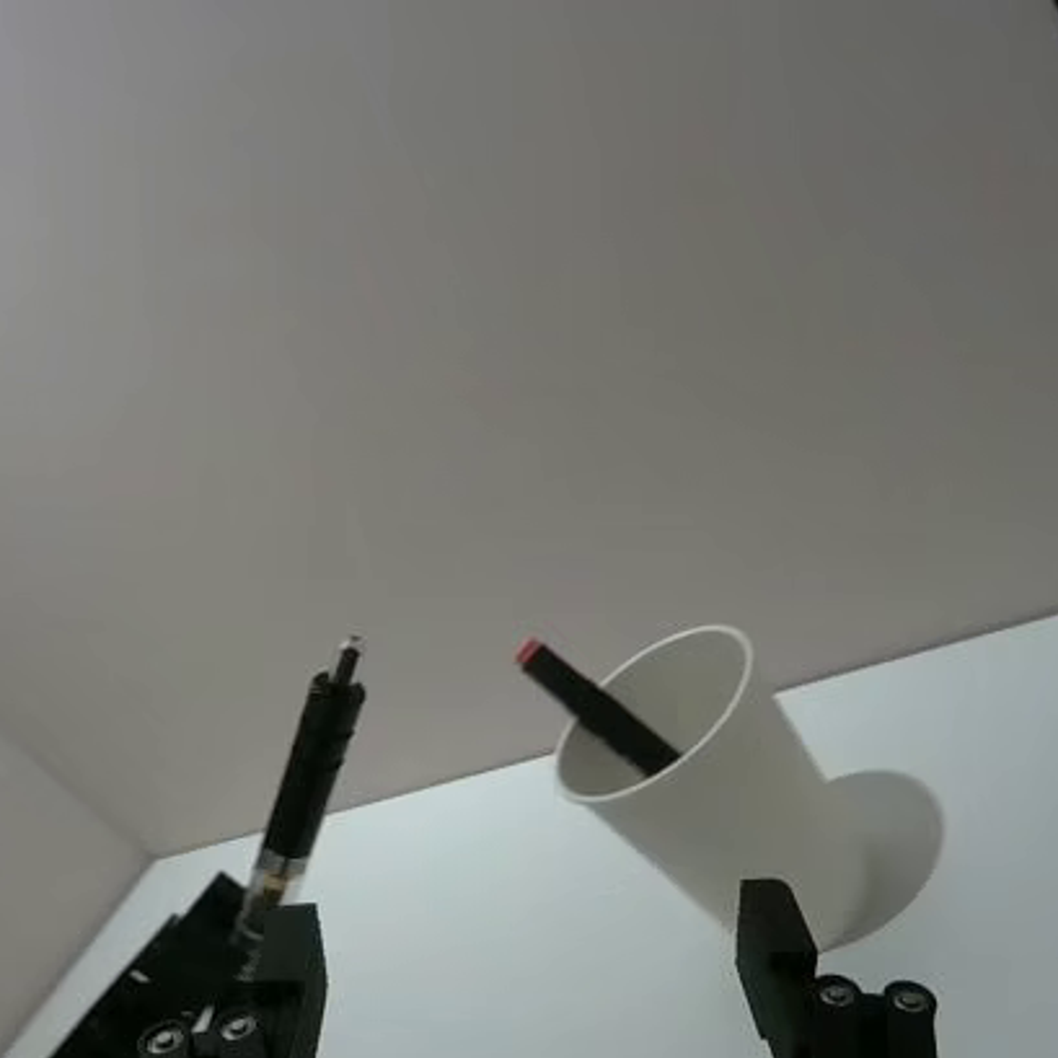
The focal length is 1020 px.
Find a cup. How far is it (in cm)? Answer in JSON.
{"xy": [707, 779], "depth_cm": 34.7}
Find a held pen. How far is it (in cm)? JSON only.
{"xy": [309, 761], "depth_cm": 21.7}
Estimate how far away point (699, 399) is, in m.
0.44
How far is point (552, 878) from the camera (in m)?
0.55
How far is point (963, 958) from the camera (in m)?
0.35
